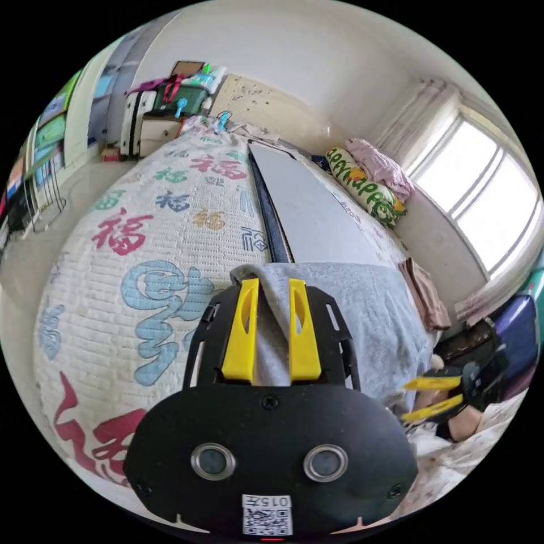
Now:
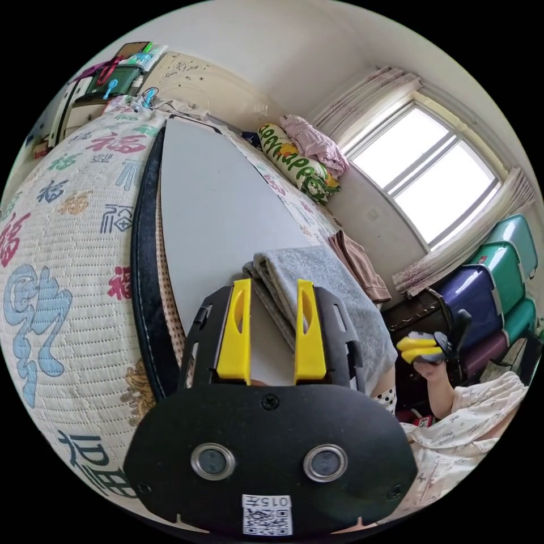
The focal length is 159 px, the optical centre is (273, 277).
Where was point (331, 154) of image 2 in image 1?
[397, 179]
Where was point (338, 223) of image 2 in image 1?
[405, 247]
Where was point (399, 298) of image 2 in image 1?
[459, 327]
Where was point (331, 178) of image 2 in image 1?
[398, 202]
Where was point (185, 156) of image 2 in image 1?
[283, 188]
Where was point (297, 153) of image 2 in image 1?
[366, 178]
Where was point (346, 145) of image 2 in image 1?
[409, 167]
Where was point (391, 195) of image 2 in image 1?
[454, 219]
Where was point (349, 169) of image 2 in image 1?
[414, 193]
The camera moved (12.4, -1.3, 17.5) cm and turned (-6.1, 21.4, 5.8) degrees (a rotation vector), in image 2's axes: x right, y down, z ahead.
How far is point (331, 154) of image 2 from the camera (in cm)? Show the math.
Same point in image 1: (397, 179)
Lens distortion: too large to triangulate
Depth by eye ≈ 163.4 cm
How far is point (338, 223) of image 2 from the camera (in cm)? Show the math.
Same point in image 1: (405, 247)
Lens distortion: too large to triangulate
Depth by eye ≈ 222.1 cm
